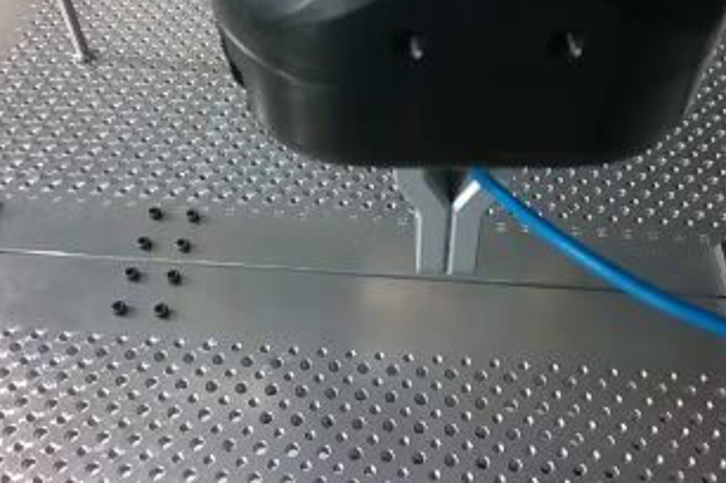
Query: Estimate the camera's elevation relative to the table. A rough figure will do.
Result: 440 mm.
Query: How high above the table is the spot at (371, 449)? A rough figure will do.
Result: 0 mm.
